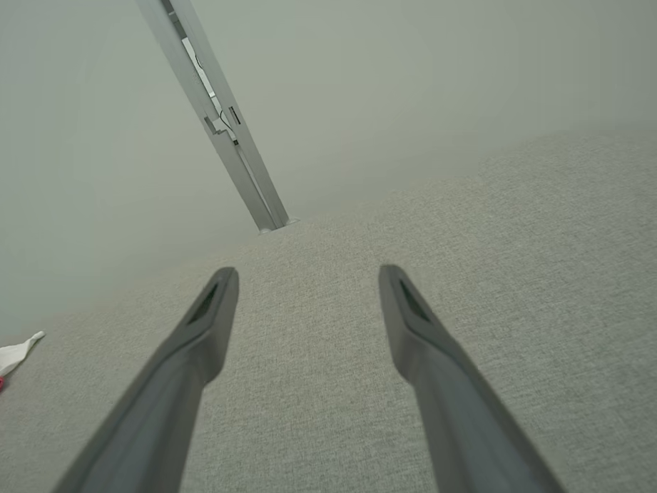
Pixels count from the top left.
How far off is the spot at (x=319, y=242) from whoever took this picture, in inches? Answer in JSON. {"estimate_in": 15.8}
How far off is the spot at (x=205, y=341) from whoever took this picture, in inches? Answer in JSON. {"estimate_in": 3.1}
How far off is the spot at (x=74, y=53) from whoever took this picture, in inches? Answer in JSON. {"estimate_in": 23.2}
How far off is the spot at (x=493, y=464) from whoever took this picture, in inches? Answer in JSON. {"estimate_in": 2.4}
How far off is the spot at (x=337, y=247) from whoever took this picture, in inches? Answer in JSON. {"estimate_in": 14.8}
